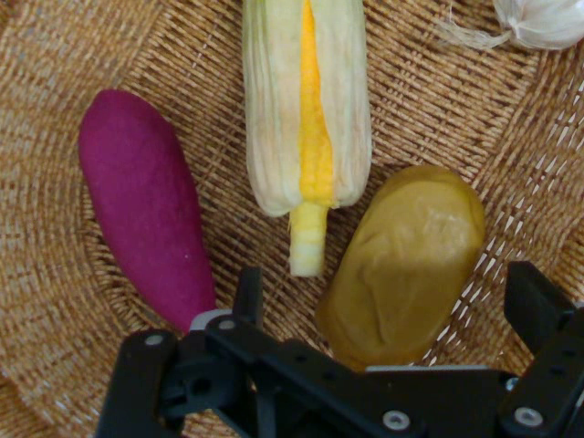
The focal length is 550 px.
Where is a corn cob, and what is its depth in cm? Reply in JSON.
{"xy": [306, 109], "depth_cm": 22.2}
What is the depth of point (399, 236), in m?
0.211
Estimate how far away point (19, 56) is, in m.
0.256
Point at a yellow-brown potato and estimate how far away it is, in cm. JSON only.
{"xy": [411, 265], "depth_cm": 21.0}
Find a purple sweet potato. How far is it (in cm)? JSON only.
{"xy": [147, 210], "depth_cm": 23.6}
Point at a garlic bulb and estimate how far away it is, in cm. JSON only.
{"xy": [538, 18], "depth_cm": 22.2}
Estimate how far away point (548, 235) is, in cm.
22.6
